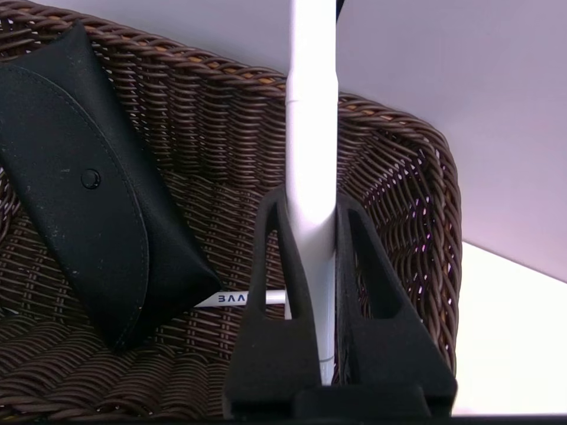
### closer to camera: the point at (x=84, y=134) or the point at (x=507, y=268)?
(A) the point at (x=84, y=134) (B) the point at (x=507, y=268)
(A)

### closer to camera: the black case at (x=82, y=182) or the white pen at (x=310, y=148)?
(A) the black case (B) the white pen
(B)

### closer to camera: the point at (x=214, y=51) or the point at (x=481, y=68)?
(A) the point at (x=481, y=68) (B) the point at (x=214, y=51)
(A)

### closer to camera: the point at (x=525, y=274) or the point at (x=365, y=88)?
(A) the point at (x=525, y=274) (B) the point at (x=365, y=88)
(B)

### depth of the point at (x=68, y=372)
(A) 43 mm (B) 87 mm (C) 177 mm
(C)

